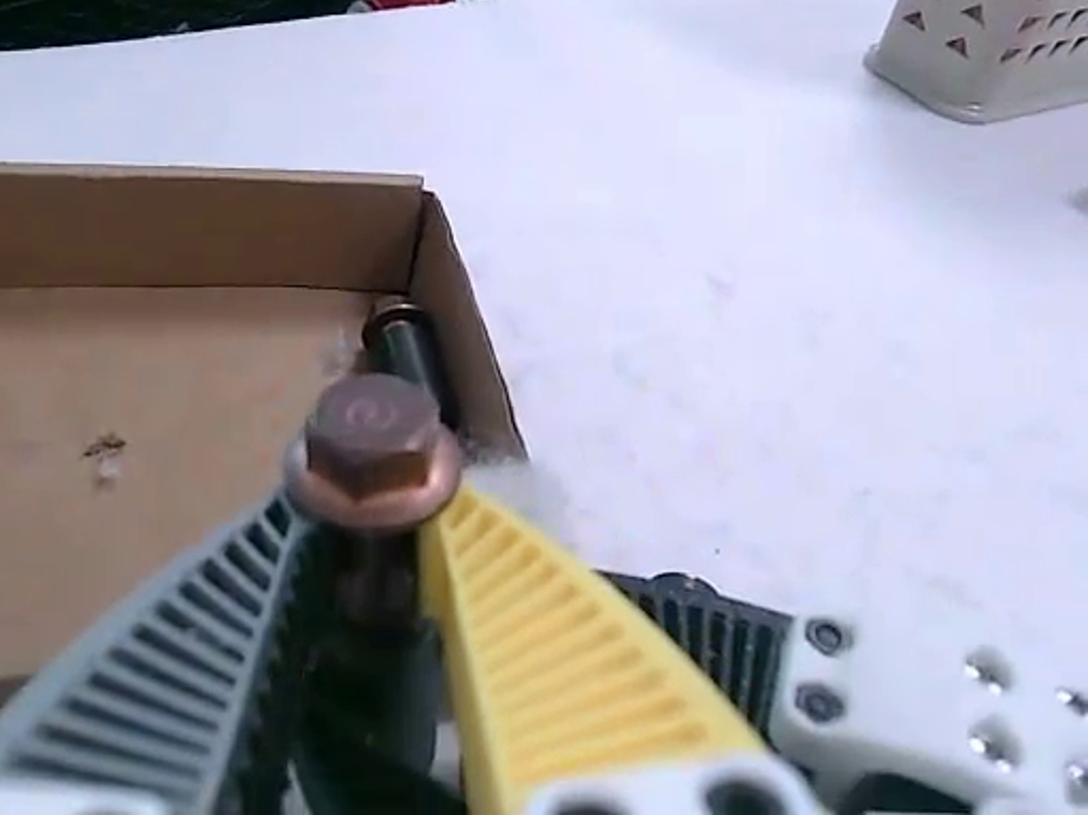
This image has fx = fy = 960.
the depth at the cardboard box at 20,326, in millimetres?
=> Around 276 mm.
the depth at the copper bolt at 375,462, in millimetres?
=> Around 111 mm.
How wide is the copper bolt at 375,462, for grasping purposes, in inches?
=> Somewhere near 0.8 in.
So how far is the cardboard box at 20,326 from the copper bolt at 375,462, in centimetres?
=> I'd say 19.8 cm.
